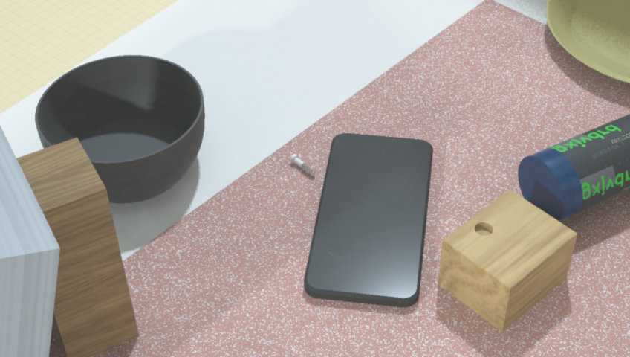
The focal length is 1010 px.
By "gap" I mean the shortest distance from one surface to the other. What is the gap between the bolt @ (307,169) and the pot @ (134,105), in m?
0.061 m
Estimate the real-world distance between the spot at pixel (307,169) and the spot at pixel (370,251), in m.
0.088 m
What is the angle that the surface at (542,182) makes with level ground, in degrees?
90°
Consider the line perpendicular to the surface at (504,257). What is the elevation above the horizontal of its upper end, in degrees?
90°
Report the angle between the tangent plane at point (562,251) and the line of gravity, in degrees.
1°
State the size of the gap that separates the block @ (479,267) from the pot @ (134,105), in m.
0.177 m
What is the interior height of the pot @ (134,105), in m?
0.047 m
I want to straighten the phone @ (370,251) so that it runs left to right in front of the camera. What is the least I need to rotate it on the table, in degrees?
82°
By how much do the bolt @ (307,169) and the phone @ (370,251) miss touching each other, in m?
0.007 m
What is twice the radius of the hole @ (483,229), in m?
0.011 m
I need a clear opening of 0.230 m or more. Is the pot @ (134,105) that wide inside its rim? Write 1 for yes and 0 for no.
0
